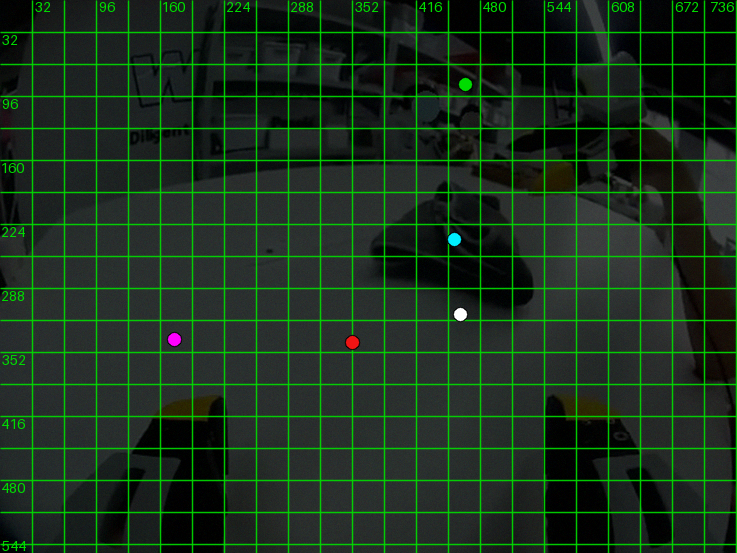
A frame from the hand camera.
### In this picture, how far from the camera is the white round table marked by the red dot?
223 millimetres

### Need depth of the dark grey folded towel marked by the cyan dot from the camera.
284 millimetres

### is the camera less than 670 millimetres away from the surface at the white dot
yep

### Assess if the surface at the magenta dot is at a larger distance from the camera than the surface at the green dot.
nope

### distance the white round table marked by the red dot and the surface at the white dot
111 millimetres

